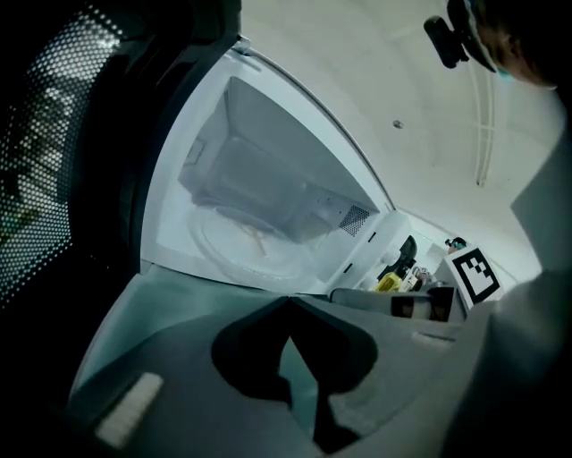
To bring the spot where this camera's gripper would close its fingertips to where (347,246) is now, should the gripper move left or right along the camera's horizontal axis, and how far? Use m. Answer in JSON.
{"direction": "right", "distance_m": 0.107}

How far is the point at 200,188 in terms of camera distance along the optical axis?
0.285m

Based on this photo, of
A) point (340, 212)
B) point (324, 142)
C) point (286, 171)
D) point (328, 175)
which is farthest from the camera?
point (286, 171)

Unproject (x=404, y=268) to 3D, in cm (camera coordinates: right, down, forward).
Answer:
(28.7, 9.8, 26.2)

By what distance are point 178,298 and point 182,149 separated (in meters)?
0.152

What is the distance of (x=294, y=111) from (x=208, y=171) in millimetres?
283

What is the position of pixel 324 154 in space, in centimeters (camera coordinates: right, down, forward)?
(4.6, -9.2, 15.1)

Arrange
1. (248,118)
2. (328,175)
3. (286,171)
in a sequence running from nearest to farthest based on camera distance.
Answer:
(248,118) < (328,175) < (286,171)

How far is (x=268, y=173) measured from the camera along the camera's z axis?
0.370 meters

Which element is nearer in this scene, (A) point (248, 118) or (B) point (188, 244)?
(B) point (188, 244)

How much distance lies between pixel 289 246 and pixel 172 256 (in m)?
0.244

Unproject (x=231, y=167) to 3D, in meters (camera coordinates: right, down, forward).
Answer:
(-0.149, -0.165, 0.328)

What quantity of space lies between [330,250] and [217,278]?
0.215m

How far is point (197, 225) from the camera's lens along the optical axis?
0.185 m

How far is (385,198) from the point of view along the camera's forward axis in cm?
20.1

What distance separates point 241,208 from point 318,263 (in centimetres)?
26.9

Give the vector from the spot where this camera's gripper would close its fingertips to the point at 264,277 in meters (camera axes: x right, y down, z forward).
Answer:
(-0.041, 0.016, 0.075)

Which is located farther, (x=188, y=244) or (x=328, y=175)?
(x=328, y=175)

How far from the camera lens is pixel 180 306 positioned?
114 millimetres

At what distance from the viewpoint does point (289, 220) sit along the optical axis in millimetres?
443

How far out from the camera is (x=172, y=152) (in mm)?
81

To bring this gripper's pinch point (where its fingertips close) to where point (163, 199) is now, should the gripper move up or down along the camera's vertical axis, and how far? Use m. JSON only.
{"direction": "up", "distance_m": 0.081}

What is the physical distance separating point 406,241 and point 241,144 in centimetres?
46.4

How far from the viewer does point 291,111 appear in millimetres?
100

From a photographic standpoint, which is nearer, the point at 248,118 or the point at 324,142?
the point at 324,142

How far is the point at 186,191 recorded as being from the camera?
20.1 cm

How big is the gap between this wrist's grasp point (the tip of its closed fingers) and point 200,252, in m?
0.118
